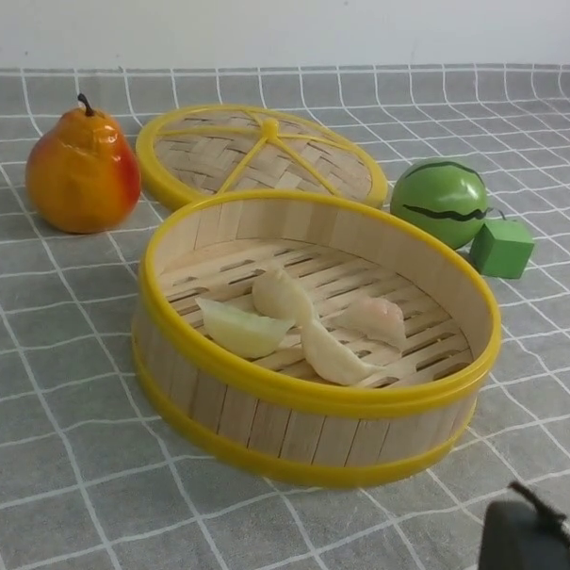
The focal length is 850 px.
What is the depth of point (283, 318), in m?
0.51
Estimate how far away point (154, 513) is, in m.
0.44
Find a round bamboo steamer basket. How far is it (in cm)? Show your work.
Pixel: (314, 431)
Edge pixels: (140, 277), (475, 398)
Size in pixels = sqrt((475 - 140)^2 + (398 - 277)^2) = 356 px
Actual size: about 20.0 cm
Depth = focal length * actual size / size in pixels = 850 * 20.0 / 356 = 47.8 cm
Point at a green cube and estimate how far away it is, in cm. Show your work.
Pixel: (502, 248)
Edge pixels: (472, 244), (531, 252)
Size in pixels = sqrt((531 - 472)^2 + (252 - 244)^2) = 60 px
Actual size: about 5.0 cm
Depth = focal length * actual size / size in pixels = 850 * 5.0 / 60 = 70.8 cm
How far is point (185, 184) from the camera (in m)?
0.71
